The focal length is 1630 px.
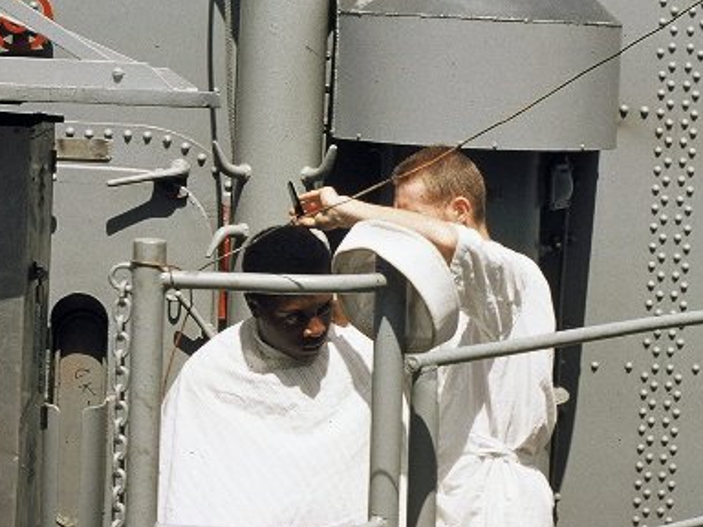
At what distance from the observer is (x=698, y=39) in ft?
17.6

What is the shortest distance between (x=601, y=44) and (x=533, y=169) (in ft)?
1.50

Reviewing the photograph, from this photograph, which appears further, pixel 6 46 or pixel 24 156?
pixel 6 46

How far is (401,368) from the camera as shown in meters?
3.06

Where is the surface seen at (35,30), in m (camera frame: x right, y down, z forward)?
(-0.82, -0.61, 4.25)

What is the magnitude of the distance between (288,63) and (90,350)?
1110 mm

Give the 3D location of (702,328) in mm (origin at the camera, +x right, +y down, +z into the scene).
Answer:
(1154, 214, 5370)

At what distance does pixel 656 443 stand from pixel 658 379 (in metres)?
0.21

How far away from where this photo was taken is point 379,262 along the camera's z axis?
3046 millimetres

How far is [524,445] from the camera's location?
3797 mm

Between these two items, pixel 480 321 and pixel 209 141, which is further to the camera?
pixel 209 141

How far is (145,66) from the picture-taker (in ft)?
13.5

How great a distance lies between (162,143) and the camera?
5191 millimetres

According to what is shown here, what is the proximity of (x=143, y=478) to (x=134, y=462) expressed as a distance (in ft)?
0.11

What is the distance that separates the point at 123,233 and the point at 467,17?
129 centimetres

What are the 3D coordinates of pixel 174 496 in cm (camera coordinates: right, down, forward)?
(-36, 48, 339)

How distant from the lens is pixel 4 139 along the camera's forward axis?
3.93 metres

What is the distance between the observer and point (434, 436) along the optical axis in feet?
10.3

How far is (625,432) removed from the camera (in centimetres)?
541

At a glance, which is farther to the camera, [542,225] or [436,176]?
[542,225]

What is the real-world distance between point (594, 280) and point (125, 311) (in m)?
1.68
